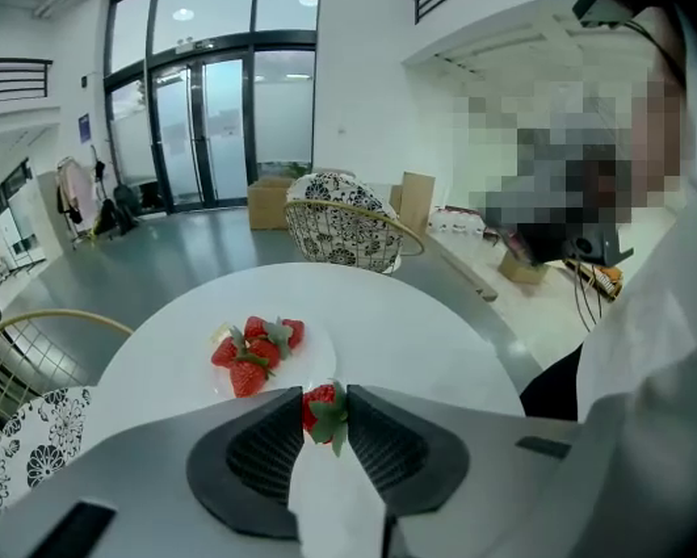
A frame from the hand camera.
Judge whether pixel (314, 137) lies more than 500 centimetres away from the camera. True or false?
false

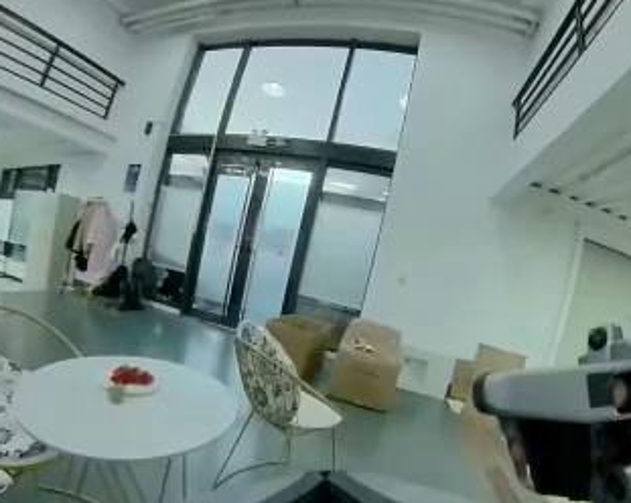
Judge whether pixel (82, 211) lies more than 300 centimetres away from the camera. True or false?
true

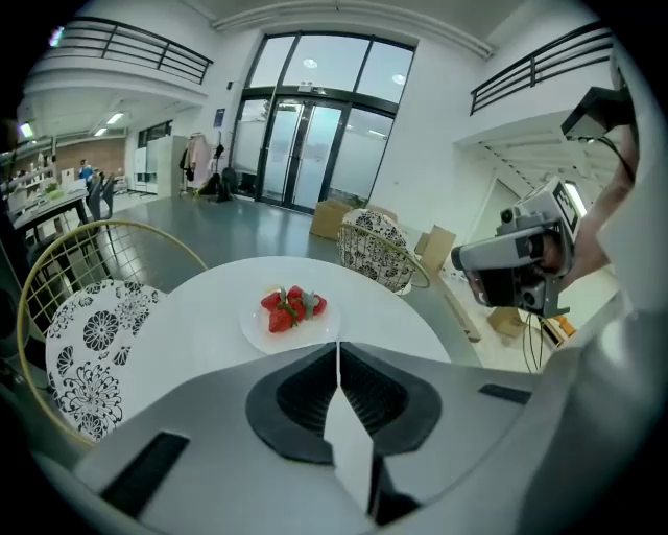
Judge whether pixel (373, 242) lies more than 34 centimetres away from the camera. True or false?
true

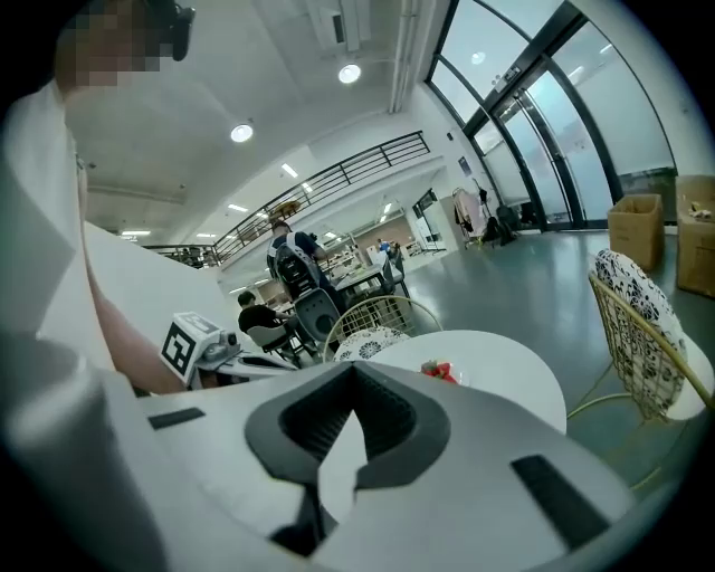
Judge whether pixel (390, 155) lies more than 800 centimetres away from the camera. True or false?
false

